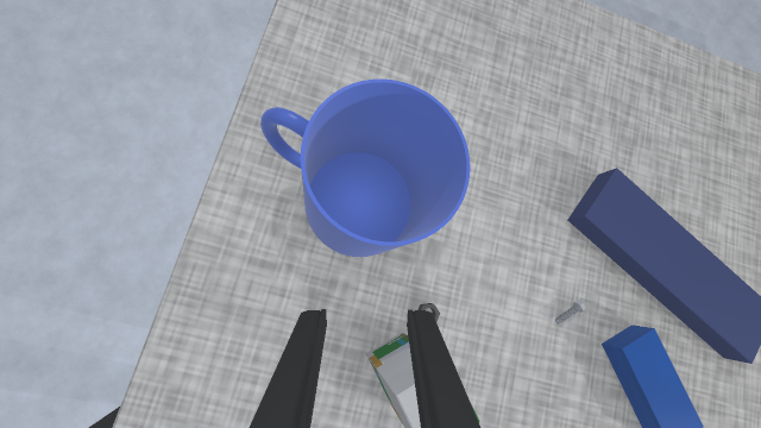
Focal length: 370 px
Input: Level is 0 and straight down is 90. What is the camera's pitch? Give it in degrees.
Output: 76
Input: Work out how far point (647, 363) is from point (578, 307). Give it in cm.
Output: 6.8
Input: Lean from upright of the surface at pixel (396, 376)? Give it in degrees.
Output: 0
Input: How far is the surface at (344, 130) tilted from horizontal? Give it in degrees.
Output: 90
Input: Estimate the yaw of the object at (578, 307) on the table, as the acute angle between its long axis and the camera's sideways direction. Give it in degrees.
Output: 29
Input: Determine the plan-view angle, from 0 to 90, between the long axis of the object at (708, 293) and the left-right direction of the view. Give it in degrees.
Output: 40
